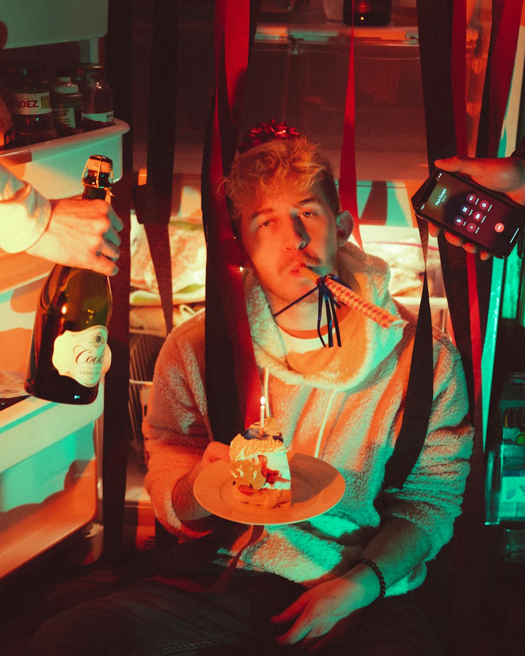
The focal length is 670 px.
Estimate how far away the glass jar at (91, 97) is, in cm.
125.8
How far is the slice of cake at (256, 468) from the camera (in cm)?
113.5
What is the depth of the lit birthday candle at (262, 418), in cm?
116.6
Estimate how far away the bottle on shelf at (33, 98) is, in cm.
112.9
